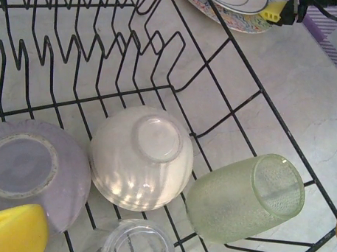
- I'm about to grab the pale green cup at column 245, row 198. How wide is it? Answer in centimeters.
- 6.5 centimeters
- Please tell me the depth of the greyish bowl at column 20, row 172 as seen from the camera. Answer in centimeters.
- 21.2 centimeters
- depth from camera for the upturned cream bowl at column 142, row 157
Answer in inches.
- 10.4 inches
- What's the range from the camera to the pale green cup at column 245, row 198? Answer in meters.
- 0.246 meters
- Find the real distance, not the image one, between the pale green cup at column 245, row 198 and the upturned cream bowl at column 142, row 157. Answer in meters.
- 0.098 meters
